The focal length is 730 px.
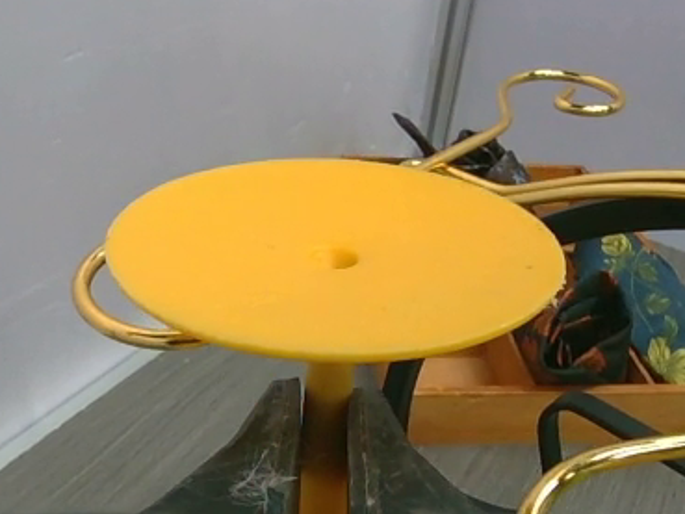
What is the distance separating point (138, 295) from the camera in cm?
10.2

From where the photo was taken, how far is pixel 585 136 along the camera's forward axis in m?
0.813

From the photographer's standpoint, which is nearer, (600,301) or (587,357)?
(587,357)

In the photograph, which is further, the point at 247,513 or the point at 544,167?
the point at 544,167

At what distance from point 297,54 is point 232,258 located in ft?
1.713

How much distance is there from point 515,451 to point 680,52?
467 millimetres

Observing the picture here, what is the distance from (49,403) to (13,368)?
0.139 feet

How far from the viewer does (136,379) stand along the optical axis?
50.5cm

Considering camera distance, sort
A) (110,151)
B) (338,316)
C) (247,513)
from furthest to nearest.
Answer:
1. (110,151)
2. (338,316)
3. (247,513)

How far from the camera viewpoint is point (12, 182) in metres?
0.406

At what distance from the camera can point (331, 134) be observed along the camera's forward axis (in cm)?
70.7

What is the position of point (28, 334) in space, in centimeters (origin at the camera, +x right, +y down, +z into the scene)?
(-19.8, 4.9, 45.3)

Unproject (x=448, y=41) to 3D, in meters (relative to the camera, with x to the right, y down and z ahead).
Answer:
(0.117, -0.238, 0.832)

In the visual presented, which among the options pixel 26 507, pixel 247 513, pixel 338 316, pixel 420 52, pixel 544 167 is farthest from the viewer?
pixel 420 52

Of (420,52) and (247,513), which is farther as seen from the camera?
(420,52)

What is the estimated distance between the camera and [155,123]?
1.611 ft

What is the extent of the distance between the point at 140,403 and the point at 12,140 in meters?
0.191

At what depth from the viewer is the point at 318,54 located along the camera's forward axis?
0.638m

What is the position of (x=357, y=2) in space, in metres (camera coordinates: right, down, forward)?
(0.013, -0.224, 0.662)

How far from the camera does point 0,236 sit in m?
0.409

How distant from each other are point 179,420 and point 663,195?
1.199 feet

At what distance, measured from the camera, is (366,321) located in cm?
10.3

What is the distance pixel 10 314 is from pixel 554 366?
350mm
